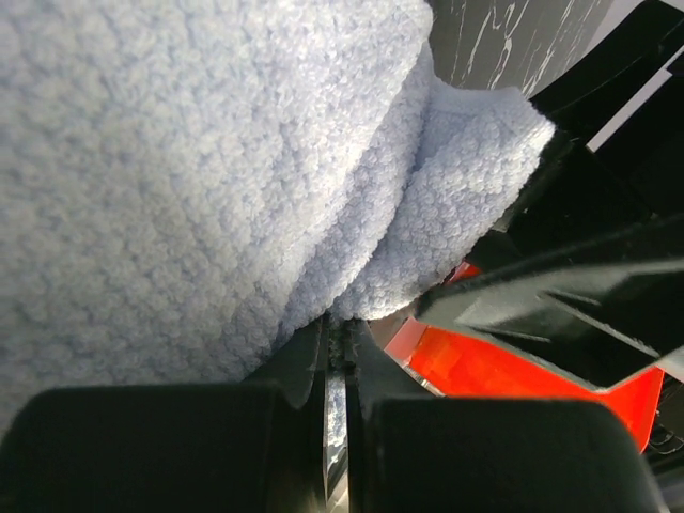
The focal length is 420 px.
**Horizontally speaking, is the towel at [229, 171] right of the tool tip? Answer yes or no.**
No.

